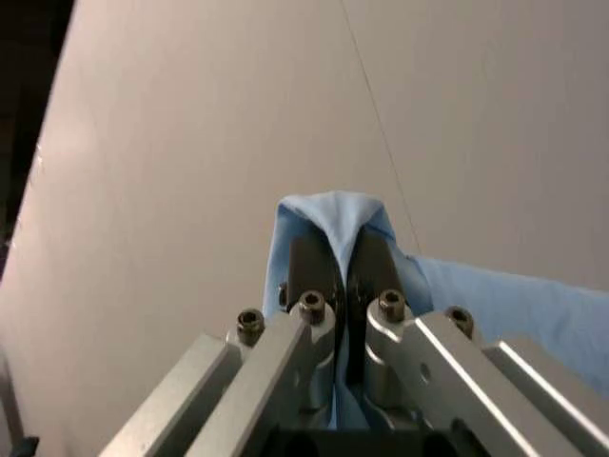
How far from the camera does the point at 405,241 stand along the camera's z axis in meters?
0.548

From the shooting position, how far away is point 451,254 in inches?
19.76

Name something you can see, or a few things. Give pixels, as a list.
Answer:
- blue shirt (332, 214)
